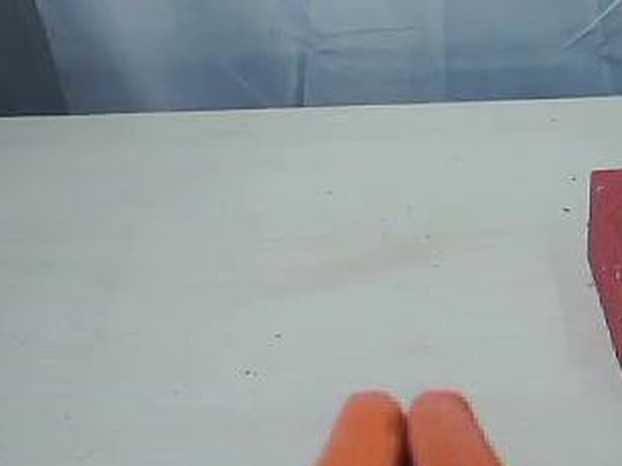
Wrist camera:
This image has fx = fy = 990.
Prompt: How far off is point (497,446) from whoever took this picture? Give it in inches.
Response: 15.5 in

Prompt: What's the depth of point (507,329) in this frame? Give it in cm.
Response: 46.0 cm

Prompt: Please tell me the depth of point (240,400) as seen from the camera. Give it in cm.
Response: 43.5 cm

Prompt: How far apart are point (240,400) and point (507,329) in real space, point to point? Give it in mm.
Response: 127 mm

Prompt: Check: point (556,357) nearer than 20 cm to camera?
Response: Nope

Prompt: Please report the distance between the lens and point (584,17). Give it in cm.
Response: 69.5 cm

